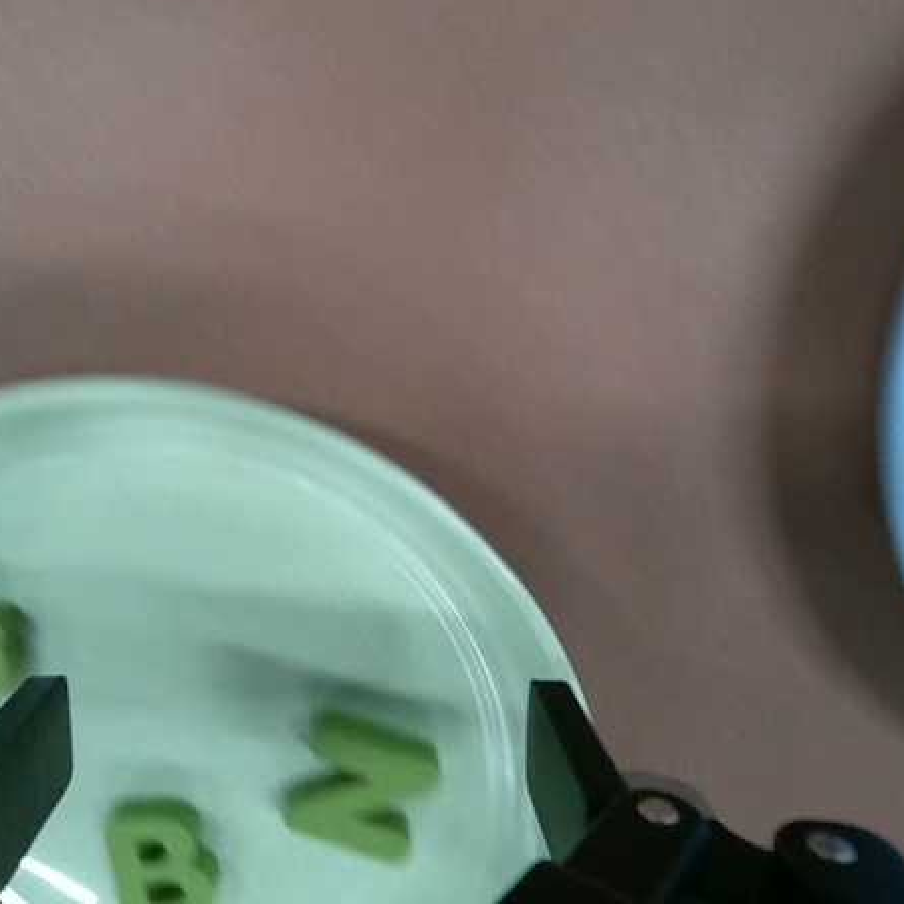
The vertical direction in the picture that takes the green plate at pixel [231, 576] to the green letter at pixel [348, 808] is down.
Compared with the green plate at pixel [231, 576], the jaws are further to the right in the image.
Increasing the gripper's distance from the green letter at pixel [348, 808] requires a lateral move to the left.
